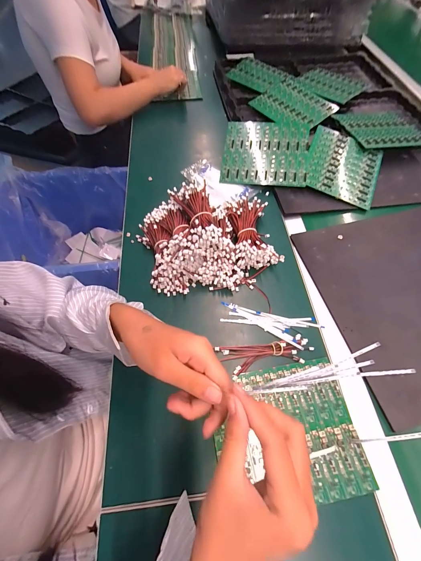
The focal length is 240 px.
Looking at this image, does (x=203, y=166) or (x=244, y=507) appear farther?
(x=203, y=166)

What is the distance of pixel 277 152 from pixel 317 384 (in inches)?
19.91

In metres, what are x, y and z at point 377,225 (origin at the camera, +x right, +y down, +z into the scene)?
(0.361, -0.119, 0.523)

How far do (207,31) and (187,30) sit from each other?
96 millimetres

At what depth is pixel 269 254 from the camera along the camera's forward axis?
45.5 cm

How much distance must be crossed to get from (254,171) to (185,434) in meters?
0.541

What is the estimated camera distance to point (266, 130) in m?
0.587

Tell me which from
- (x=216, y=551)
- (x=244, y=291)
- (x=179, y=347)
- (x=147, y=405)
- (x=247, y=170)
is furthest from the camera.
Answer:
(x=247, y=170)

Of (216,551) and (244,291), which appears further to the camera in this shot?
(244,291)

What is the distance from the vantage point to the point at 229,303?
0.439 meters

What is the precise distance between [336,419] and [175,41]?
1501mm

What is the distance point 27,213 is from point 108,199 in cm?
27.6

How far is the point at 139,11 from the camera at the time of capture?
112.1 cm

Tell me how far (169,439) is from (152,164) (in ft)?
2.483

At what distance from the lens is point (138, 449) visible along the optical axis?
0.332m

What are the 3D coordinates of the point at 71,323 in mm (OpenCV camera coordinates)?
(-166, 51, 289)

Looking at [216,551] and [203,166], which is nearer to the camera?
[216,551]

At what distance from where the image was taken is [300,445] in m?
0.166

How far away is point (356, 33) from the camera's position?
88.6 centimetres

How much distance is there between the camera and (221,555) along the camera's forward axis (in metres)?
0.142

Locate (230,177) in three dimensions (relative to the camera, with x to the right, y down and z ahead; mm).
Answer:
(48, -245, 576)

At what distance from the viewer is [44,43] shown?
2.120 ft

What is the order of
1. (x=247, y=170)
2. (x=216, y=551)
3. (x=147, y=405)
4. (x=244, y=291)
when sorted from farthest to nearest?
1. (x=247, y=170)
2. (x=244, y=291)
3. (x=147, y=405)
4. (x=216, y=551)
